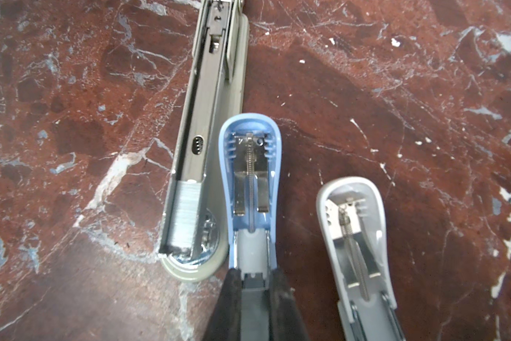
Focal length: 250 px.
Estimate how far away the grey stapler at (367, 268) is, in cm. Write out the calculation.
Actual span ~ 2.5 cm
Edges: (334, 274), (387, 265)
Span in pixels = sqrt((387 - 334)**2 + (274 - 265)**2) = 54 px
Depth = focal length * actual span / span in pixels = 250 * 2.5 / 54 = 11.6 cm
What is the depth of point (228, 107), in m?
0.147
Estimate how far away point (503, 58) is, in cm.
16.4
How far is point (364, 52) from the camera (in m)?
0.167
